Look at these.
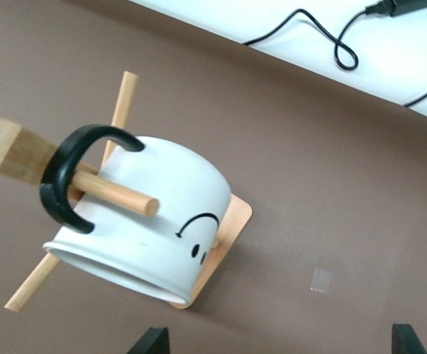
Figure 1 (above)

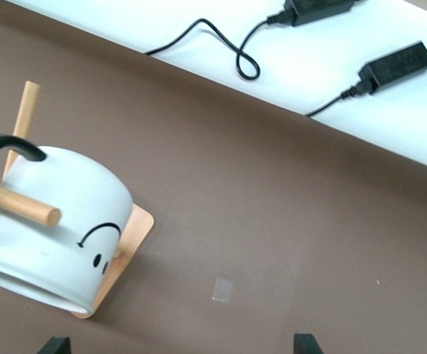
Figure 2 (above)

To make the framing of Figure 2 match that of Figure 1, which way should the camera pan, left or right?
left
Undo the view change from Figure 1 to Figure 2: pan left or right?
left
